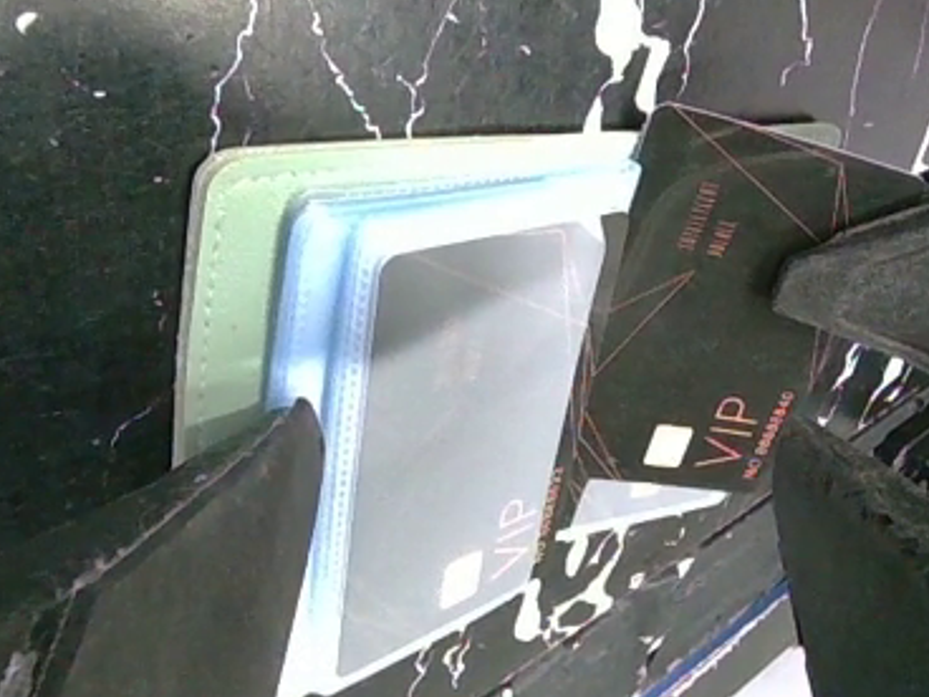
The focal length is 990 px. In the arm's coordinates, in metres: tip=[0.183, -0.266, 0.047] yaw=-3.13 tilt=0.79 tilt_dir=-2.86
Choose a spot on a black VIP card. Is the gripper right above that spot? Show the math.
Black VIP card: pixel (703, 369)
Spot straight below the gripper: (448, 358)
Error right in the image ≈ 0.058 m
Error up in the image ≈ -0.032 m
Image right, in the arm's axes = (cos(yaw), sin(yaw)) = (cos(-3.13), sin(-3.13)) = (-1.000, -0.012)
Image up, in the arm's axes = (-sin(yaw), cos(yaw)) = (0.012, -1.000)
Move = error right × image right + error up × image up = 0.058 × (-1.000, -0.012) + (-0.032) × (0.012, -1.000) = (-0.058, 0.031) m
Target = tip + move = (0.183, -0.266) + (-0.058, 0.031) = (0.125, -0.235) m
Distance to move = √((-0.058)² + 0.031²) = 0.066 m
Lined up (within 0.02 m)? 0.066 ≥ 0.02, so no
